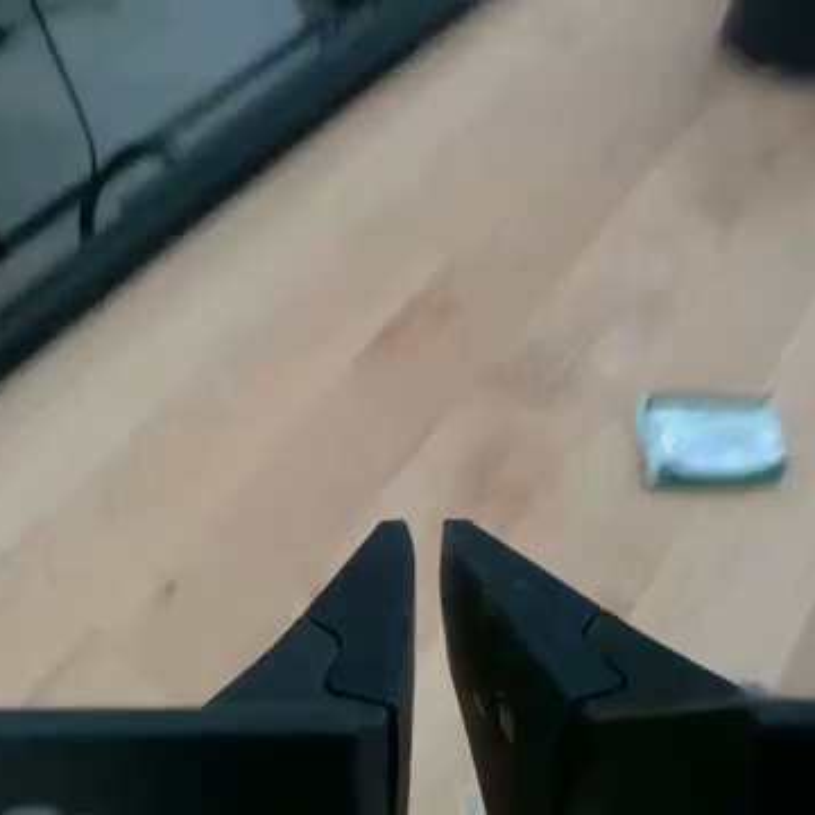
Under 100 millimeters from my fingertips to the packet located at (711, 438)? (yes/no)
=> No
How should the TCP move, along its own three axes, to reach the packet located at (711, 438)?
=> Right 125 millimeters / down 47 millimeters / forward 161 millimeters
